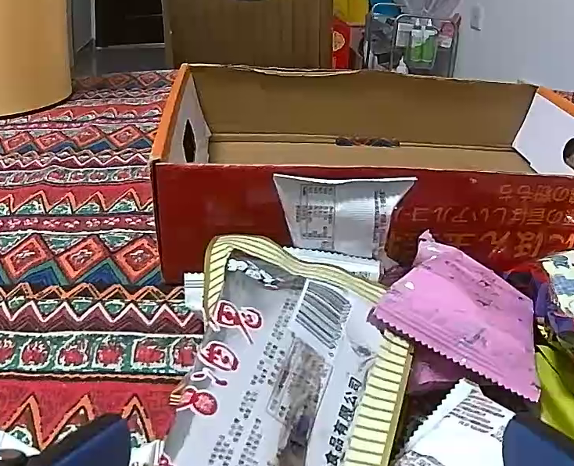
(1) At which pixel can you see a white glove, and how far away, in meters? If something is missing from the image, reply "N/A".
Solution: N/A
(2) what is distance of the spot at pixel (55, 127) to the camera
(in meters) A rough figure will do. Use a full sentence.
Solution: Measured from the camera, the spot at pixel (55, 127) is 0.54 m away.
